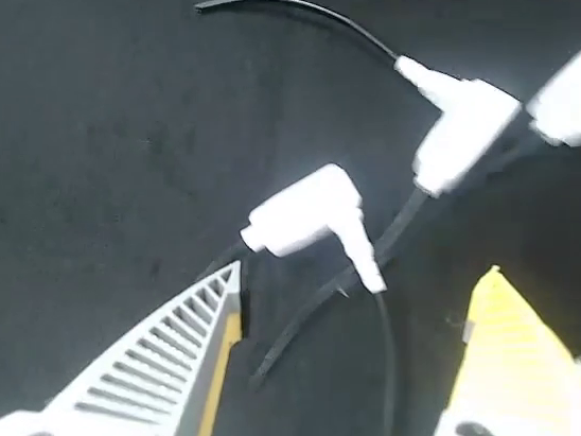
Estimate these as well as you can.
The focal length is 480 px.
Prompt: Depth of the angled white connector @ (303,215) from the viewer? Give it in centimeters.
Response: 22.2 cm from the camera.

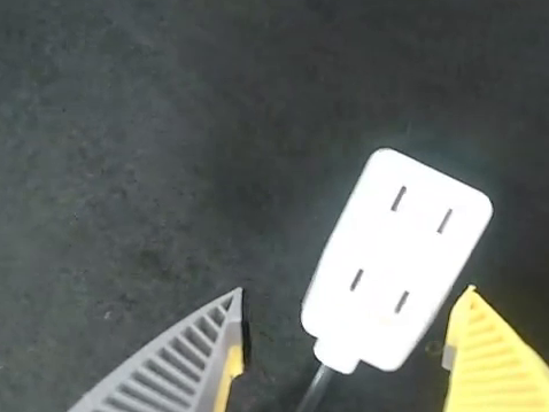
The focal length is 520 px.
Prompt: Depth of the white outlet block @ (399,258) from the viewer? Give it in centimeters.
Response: 12.7 cm from the camera.

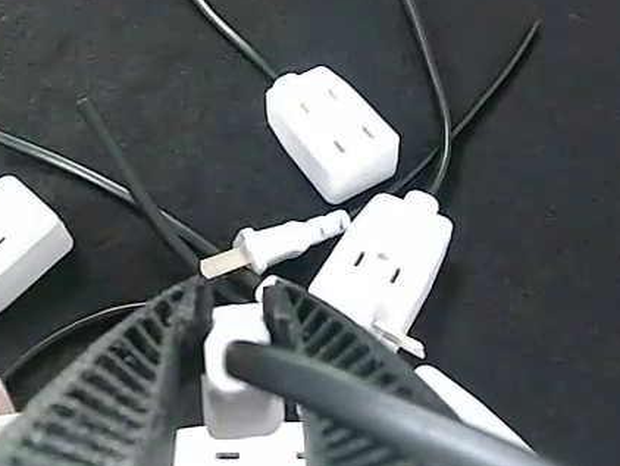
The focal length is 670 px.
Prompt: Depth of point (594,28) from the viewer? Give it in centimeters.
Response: 27.9 cm from the camera.

